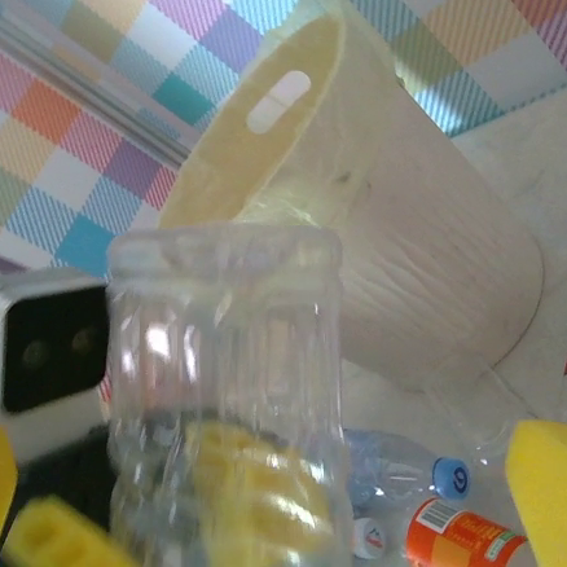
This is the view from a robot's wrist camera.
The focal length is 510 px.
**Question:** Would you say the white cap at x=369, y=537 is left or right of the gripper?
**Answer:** Right

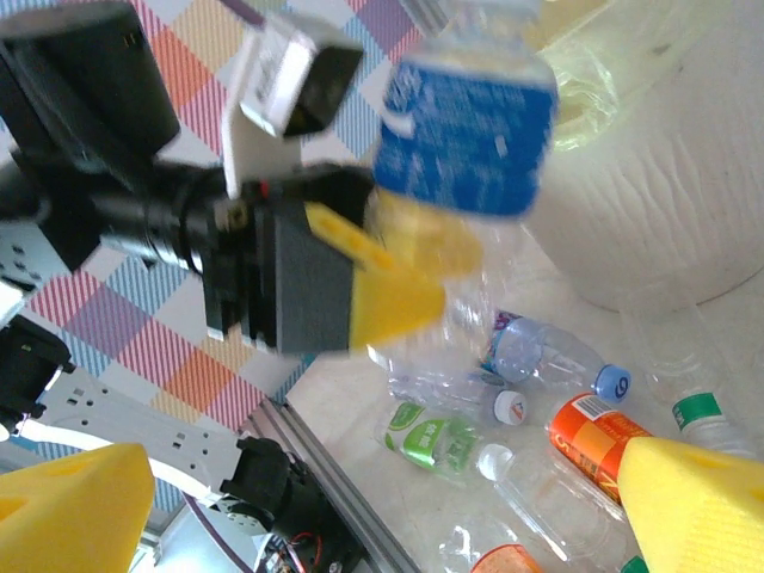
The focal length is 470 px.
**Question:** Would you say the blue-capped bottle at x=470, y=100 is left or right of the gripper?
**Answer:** Right

